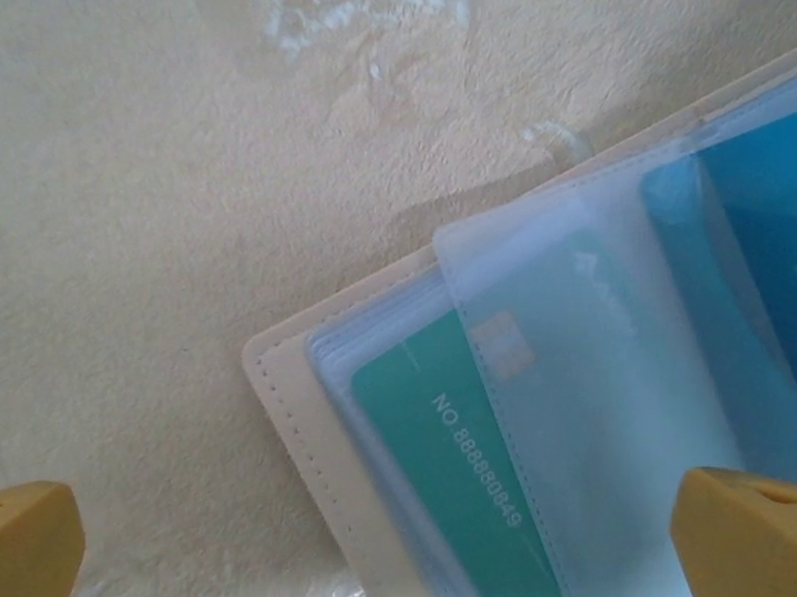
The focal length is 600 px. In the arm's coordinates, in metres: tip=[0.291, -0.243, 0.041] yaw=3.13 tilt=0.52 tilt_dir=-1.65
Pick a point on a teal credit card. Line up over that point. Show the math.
Teal credit card: at (420, 394)
Spot straight below the gripper: (366, 472)
Offset right in the picture ≈ 0.010 m
Offset up in the picture ≈ 0.014 m
Picture right, in the arm's axes = (cos(yaw), sin(yaw)) = (cos(3.13), sin(3.13)) = (-1.000, 0.012)
Picture up, in the arm's axes = (-sin(yaw), cos(yaw)) = (-0.012, -1.000)
Move = offset right · picture right + offset up · picture up = 0.010 · (-1.000, 0.012) + 0.014 · (-0.012, -1.000) = (-0.010, -0.014) m
New position = tip + move = (0.291, -0.243) + (-0.010, -0.014) = (0.281, -0.257) m
Distance to move = √((-0.010)² + (-0.014)²) = 0.017 m
Lined up to begin with (within 0.02 m)? 0.017 < 0.02, so yes
